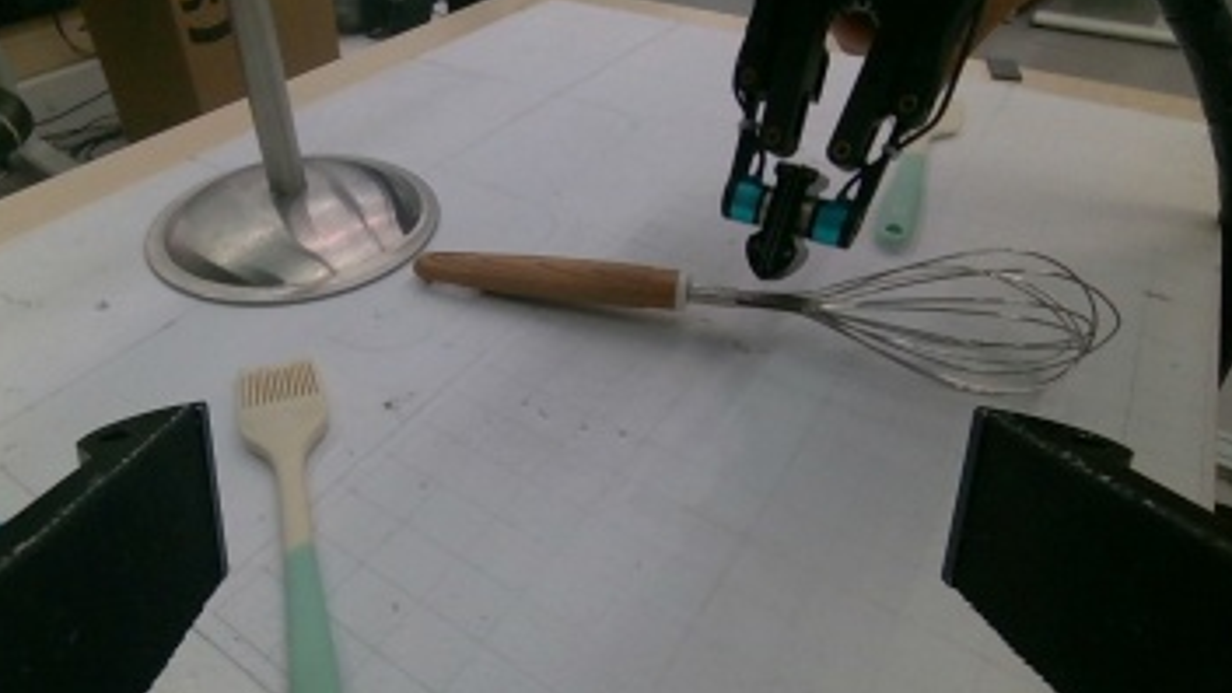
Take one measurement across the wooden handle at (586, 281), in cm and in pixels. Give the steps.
True size ≈ 12.1 cm
Edges: (414, 266), (682, 290)
Apparent size = √((682 - 414)² + (290 - 266)²) = 269 px
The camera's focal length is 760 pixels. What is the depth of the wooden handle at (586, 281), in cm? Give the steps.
Distance from the camera = focal length · true size / apparent size = 760 · 12.1 / 269 = 34.2 cm
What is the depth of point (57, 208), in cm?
41.5
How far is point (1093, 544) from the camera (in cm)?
7.1
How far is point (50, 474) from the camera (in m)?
0.267
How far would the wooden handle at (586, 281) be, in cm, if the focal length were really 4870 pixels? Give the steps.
Distance from the camera = focal length · true size / apparent size = 4870 · 12.1 / 269 = 219.1 cm
